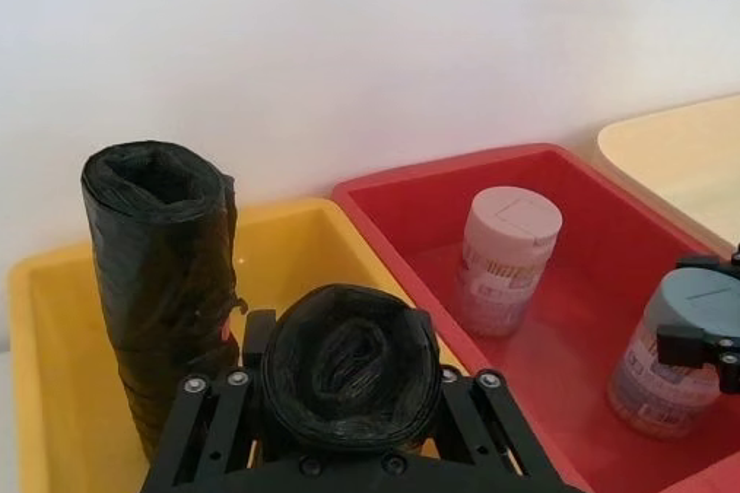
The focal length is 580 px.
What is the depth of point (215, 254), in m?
0.20
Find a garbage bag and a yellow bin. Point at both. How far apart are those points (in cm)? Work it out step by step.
Garbage bag: pixel (162, 215), depth: about 18.0 cm
Yellow bin: pixel (81, 457), depth: about 27.9 cm
Gap across the image: about 12.6 cm
Depth gap = 27.9 - 18.0 = 9.9 cm
Straight-line distance = sqrt(gap across the image^2 + depth gap^2) = sqrt(12.6^2 + 9.9^2) = 16.0 cm
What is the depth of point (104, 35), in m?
0.26
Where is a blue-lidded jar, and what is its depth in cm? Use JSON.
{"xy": [661, 398], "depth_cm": 29.6}
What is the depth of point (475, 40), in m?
0.35
